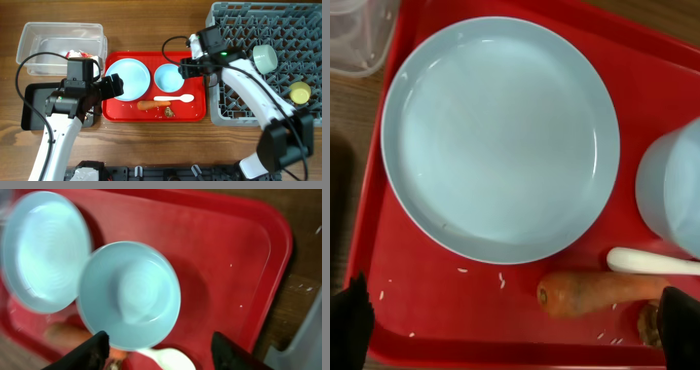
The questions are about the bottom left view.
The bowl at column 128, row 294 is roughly 4.7in across.
